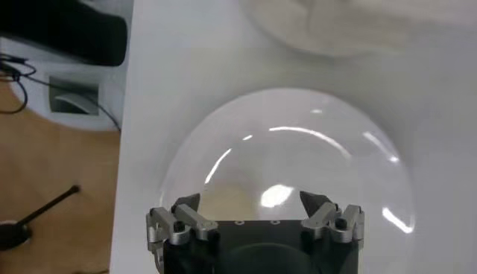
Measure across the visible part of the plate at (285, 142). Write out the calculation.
Actual size: about 28.7 cm
Opposite edges: (191, 132), (412, 205)
Size in the image = sqrt((412 - 191)^2 + (205 - 132)^2) = 233 px
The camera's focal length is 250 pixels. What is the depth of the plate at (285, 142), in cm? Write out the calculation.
Depth = focal length * actual size / size in the image = 250 * 28.7 / 233 = 30.8 cm
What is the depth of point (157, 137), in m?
0.32
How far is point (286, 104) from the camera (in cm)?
30.5
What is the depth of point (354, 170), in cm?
31.6
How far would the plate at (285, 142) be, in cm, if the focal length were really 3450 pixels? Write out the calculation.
Depth = focal length * actual size / size in the image = 3450 * 28.7 / 233 = 425.0 cm
